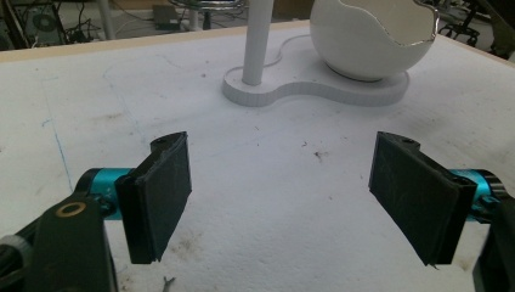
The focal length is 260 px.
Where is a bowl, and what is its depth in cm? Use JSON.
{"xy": [367, 41], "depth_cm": 25.7}
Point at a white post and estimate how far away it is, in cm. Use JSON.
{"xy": [259, 37], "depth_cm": 24.1}
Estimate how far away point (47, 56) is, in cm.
28.0
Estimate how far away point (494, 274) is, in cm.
6.3
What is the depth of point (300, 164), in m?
0.213
